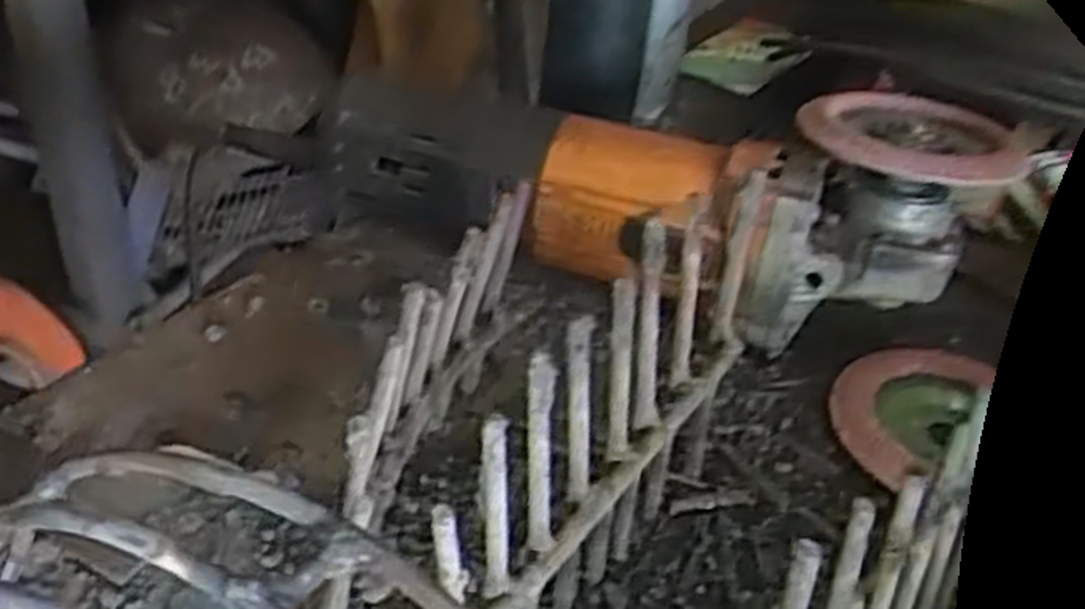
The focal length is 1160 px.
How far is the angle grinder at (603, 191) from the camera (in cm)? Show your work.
Edges: (326, 146), (1033, 164)
Real span ≈ 29.2 cm
Span in pixels = √((1033 − 326)² + (164 − 146)²) = 707 px
Depth = focal length × real span / span in pixels = 1160 × 29.2 / 707 = 47.9 cm
